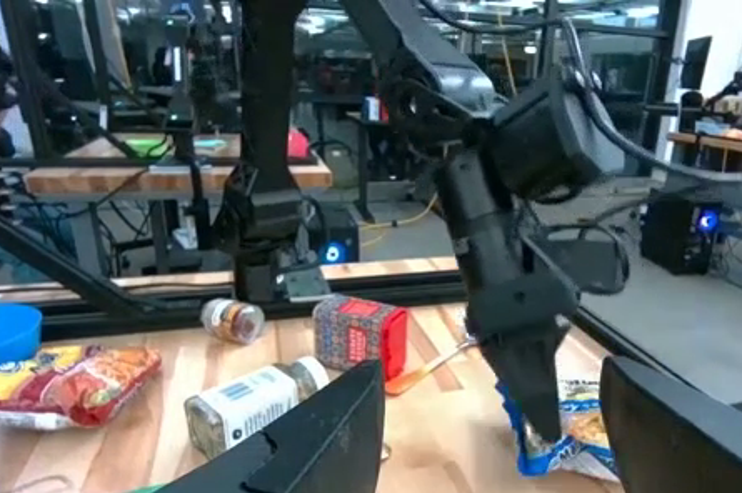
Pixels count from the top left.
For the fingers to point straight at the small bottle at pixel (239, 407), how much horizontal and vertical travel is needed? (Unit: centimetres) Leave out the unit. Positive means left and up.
17.2, -16.6
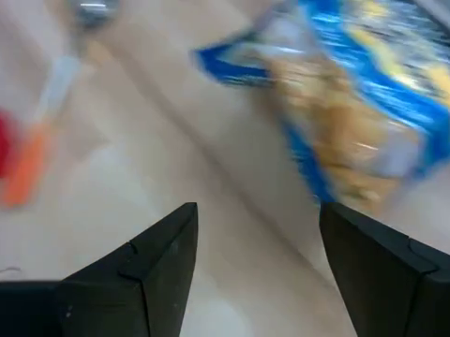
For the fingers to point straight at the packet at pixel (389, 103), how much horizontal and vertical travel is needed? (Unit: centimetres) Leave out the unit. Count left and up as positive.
-6.0, 3.4
